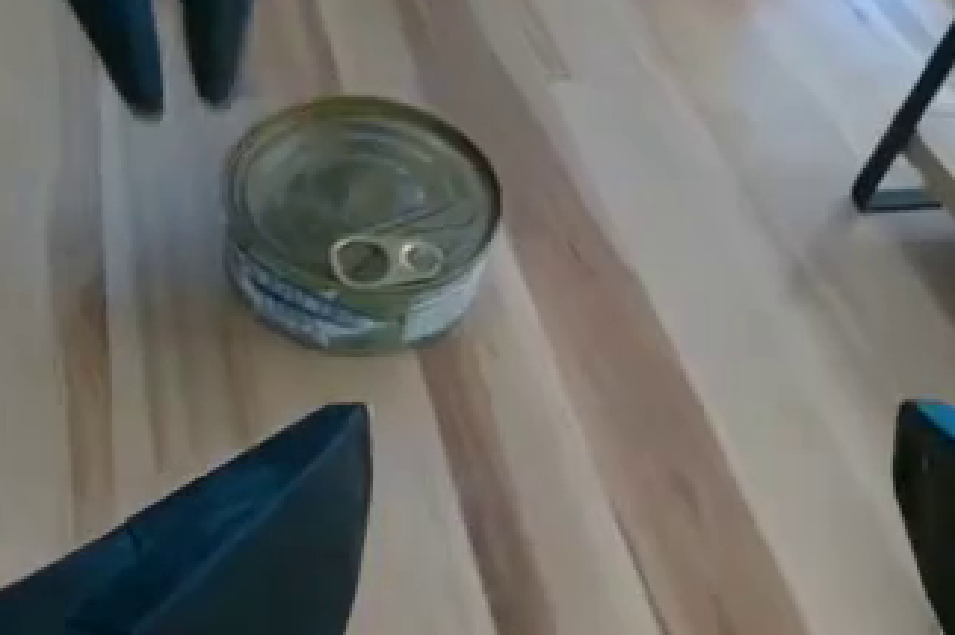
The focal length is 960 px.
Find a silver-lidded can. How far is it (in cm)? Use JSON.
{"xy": [356, 175], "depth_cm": 30.0}
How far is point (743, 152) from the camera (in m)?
0.415
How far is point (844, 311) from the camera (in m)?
0.364
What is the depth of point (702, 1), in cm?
49.3
